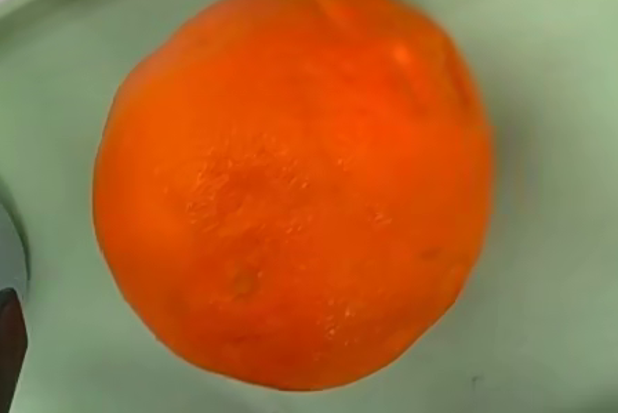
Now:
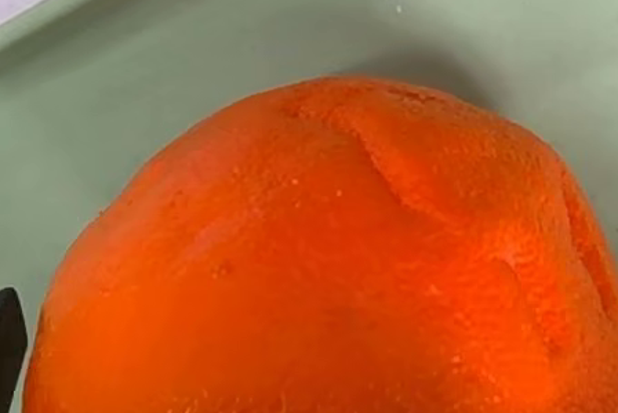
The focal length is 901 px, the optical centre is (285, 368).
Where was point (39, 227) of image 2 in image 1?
[90, 119]
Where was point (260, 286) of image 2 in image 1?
[243, 61]
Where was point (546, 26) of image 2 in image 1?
out of view
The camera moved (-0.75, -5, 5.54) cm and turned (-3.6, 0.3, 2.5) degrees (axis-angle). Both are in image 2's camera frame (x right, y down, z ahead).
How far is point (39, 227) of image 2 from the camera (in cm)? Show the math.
Match in image 1: (90, 119)
Lens distortion: small
With the camera's turn undone = (90, 119) rotated by (3.6, -0.3, -2.5) degrees = (69, 66)
Parallax in y = 66 − 227 = -161 px
Pixels from centre = 66 − 368 = -302 px
Depth = (focal length × move down − pixels from centre × move ahead) ÷ parallax = (901 × (-5) − (-302) × 5.54) ÷ (-161) = (-4505 − (-1673.08)) ÷ (-161) = -2831.92 ÷ (-161) = 17.6 cm
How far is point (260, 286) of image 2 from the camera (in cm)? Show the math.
Match in image 1: (243, 61)
Lens distortion: small
With the camera's turn undone = (243, 61) rotated by (3.6, -0.3, -2.5) degrees = (222, -1)
Parallax in y = -1 − 286 = -287 px
Pixels from centre = -1 − 368 = -369 px
Depth = (focal length × move down − pixels from centre × move ahead) ÷ parallax = (901 × (-5) − (-369) × 5.54) ÷ (-287) = (-4505 − (-2044.26)) ÷ (-287) = -2460.74 ÷ (-287) = 8.6 cm
